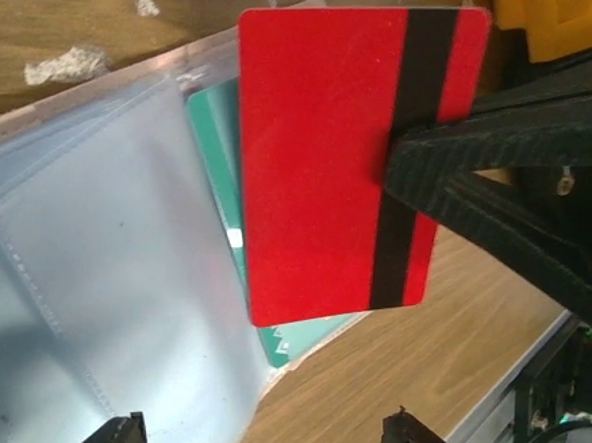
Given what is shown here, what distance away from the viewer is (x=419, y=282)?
0.161 m

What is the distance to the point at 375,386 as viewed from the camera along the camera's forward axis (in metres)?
0.219

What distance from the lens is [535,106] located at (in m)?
0.130

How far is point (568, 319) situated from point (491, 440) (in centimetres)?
15.3

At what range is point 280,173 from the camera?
0.442 feet

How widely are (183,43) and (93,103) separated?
0.031 meters

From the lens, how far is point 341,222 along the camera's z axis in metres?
0.144

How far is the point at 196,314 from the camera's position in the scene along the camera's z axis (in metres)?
0.137

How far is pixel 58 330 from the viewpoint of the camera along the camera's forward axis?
11.0 cm

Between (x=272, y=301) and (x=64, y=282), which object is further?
(x=272, y=301)

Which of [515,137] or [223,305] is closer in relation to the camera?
[515,137]

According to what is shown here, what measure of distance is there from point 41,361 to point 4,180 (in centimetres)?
3.8

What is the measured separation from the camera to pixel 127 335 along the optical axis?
122 millimetres

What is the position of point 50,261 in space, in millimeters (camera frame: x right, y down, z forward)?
(-52, 8, 109)

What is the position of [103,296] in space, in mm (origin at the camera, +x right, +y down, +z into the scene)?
(-44, 17, 118)

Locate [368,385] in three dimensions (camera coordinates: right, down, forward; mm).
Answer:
(29, 67, 214)

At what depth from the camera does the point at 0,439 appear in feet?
0.334

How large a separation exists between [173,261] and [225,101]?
0.136ft

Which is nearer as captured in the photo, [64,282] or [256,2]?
[64,282]

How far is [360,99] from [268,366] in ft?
0.281
